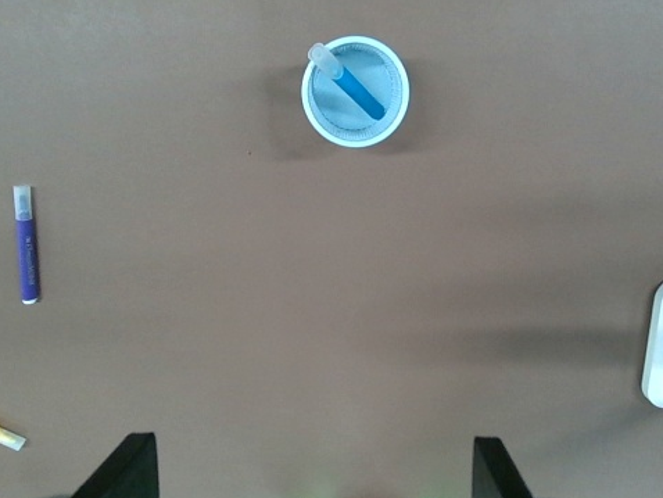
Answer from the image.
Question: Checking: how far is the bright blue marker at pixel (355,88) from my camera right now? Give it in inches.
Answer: Approximately 19.0 inches.

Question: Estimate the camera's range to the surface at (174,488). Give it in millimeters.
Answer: 690 millimeters from the camera.

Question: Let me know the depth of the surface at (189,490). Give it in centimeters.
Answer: Somewhere near 69.1 centimeters.

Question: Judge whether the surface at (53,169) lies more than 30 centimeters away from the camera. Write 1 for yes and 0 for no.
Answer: 1

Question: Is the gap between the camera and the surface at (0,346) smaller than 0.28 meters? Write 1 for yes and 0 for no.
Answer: 0

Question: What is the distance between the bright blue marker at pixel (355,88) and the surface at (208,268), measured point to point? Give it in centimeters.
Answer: Around 25.7 centimeters, point to point.

